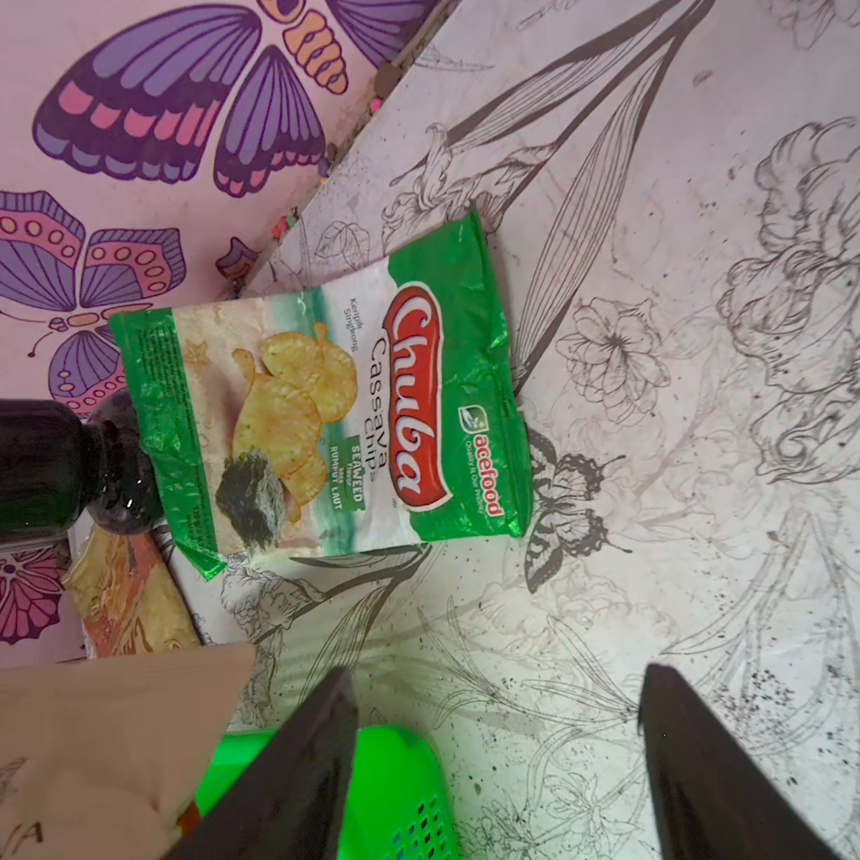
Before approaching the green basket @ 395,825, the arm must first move 5.9cm to the left and 21.2cm down.
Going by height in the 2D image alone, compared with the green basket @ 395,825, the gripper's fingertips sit higher.
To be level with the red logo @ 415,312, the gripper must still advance 25.1cm.
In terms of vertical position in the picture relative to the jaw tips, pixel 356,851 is further down.
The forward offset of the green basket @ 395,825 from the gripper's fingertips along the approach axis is 8.0cm.
